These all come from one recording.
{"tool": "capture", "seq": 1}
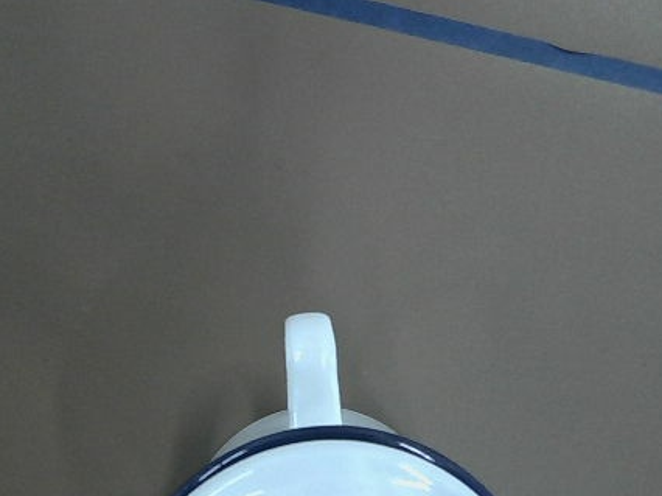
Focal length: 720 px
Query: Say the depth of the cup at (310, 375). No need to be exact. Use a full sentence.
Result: As far as I can tell, the cup at (310, 375) is 20 centimeters from the camera.
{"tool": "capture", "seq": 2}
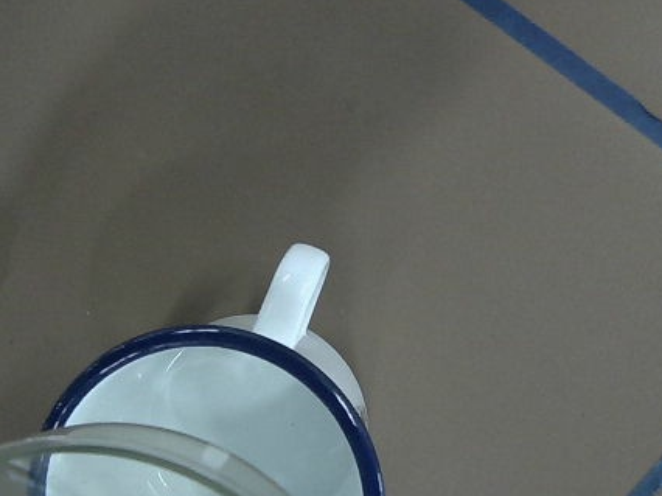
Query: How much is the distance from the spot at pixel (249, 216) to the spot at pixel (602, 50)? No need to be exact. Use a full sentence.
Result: Taking depth into account, the spot at pixel (249, 216) and the spot at pixel (602, 50) are 16 centimeters apart.
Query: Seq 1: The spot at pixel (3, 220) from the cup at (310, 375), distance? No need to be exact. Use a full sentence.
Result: The direct distance between the spot at pixel (3, 220) and the cup at (310, 375) works out to 15 centimeters.
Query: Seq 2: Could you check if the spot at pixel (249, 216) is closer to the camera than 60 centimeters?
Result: yep
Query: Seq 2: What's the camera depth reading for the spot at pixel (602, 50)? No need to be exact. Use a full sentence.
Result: The spot at pixel (602, 50) has a depth from the camera of 30 centimeters.
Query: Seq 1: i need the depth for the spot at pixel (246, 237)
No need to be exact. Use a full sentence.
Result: The scene depth at the spot at pixel (246, 237) is 28 centimeters.
